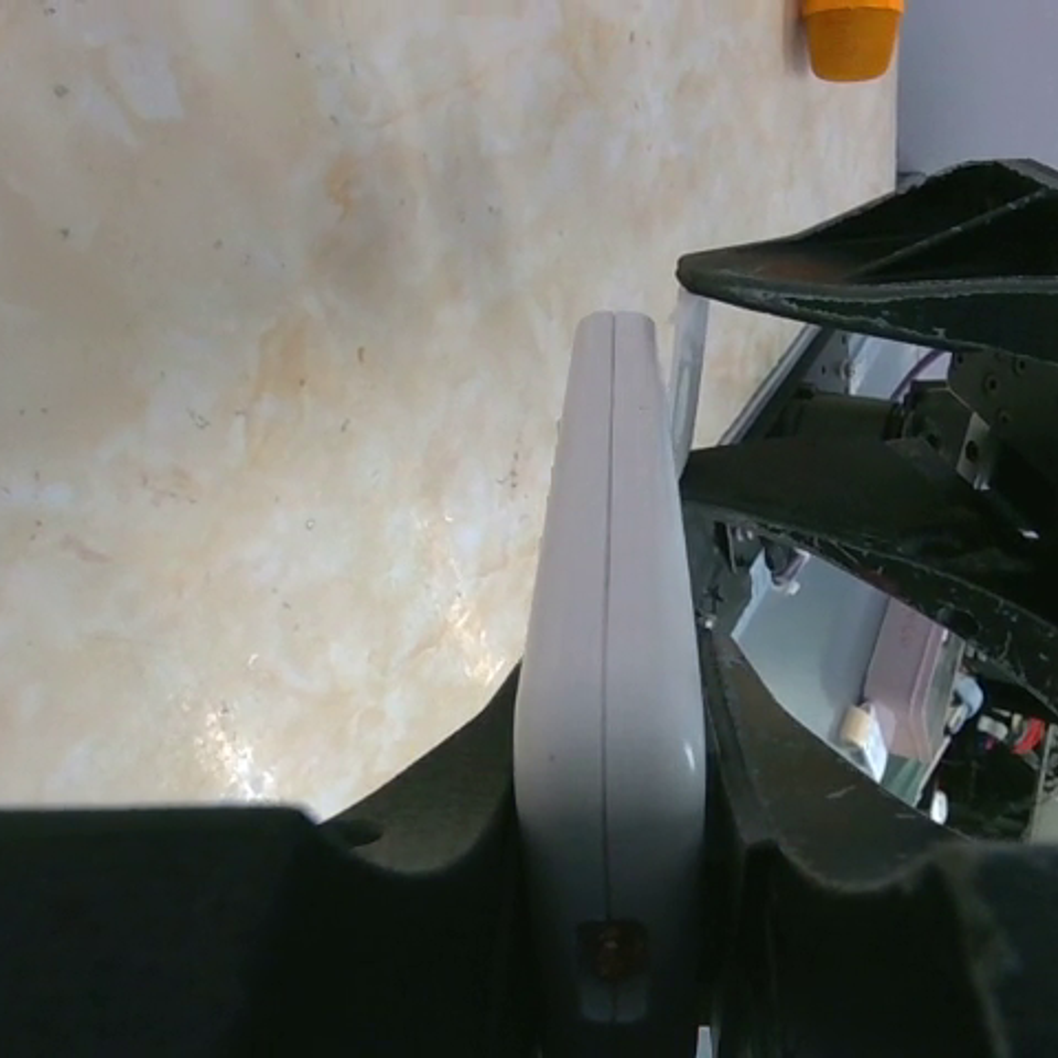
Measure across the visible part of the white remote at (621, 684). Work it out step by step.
Real size ≈ 1.7 cm
Endpoints: (519, 684), (699, 684)
Apparent size = 699 - 519 = 180 px
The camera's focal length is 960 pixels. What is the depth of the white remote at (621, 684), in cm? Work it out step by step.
Depth = focal length * real size / apparent size = 960 * 1.7 / 180 = 9.1 cm
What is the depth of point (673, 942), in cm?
8.4
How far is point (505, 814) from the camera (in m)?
0.083
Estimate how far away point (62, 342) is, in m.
0.190
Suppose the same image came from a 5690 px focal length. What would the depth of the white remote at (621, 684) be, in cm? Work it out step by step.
Depth = focal length * real size / apparent size = 5690 * 1.7 / 180 = 53.7 cm
